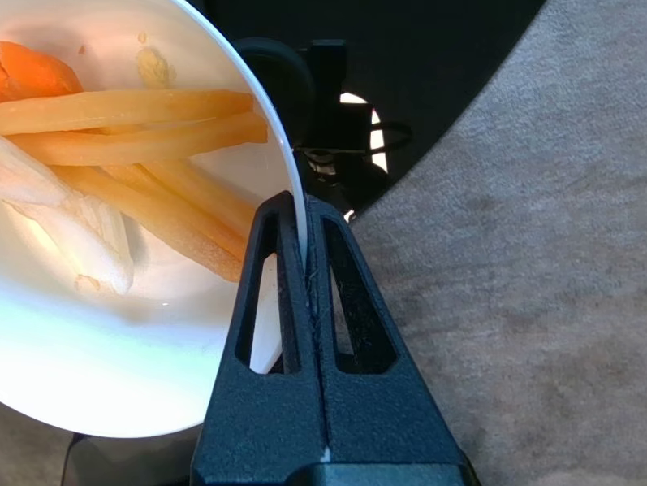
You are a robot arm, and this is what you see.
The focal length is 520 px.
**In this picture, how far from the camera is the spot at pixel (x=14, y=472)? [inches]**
36.7

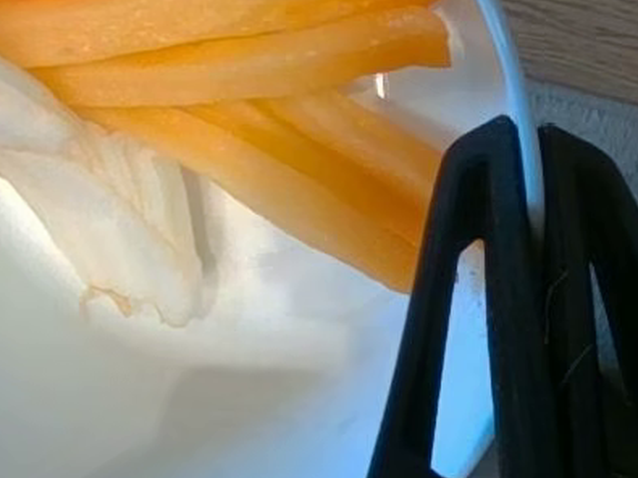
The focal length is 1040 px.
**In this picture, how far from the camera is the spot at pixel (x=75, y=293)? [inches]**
6.8

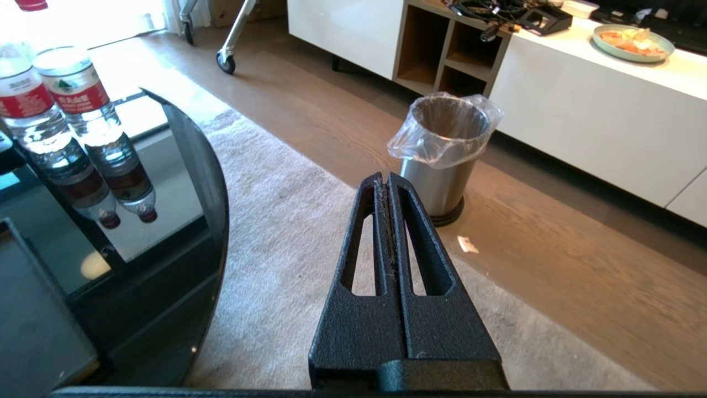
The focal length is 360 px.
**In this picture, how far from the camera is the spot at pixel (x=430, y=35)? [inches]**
54.4

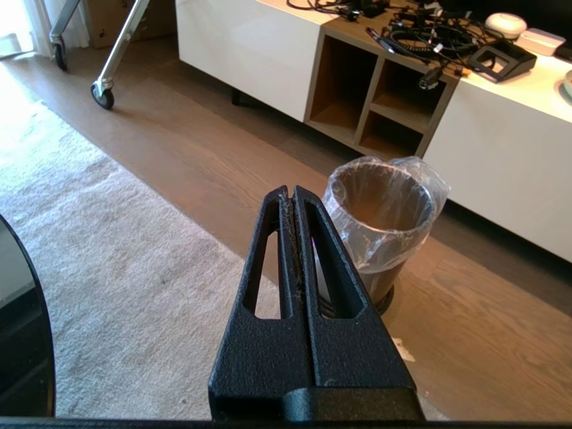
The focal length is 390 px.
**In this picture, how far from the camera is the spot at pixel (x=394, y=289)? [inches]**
38.9

